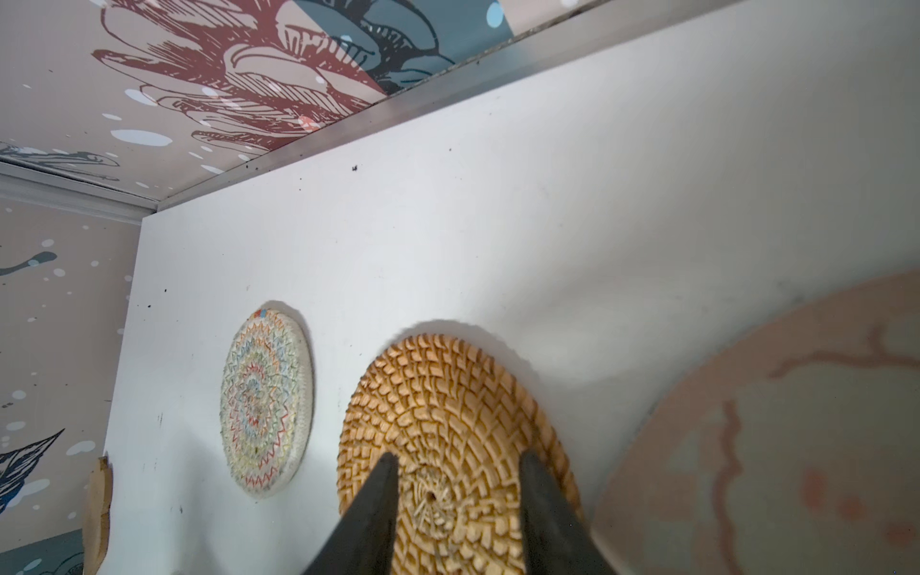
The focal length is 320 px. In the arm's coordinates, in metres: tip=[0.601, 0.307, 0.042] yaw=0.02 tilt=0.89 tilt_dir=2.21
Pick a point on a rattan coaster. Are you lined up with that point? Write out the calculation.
Rattan coaster: at (448, 448)
Going straight down, the gripper lands at: (483, 454)
Offset right in the picture ≈ -0.013 m
Offset up in the picture ≈ -0.001 m
Picture right, in the arm's axes = (cos(yaw), sin(yaw)) = (cos(0.02), sin(0.02)) = (1.000, 0.020)
Picture up, in the arm's axes = (-sin(yaw), cos(yaw)) = (-0.020, 1.000)
Move = offset right · picture right + offset up · picture up = -0.013 · (1.000, 0.020) + (-0.001) · (-0.020, 1.000) = (-0.013, -0.001) m
New position = tip + move = (0.601, 0.307) + (-0.013, -0.001) = (0.588, 0.306) m
Length of the move = √((-0.013)² + (-0.001)²) = 0.013 m
Lined up (within 0.02 m)? 0.013 < 0.02, so yes
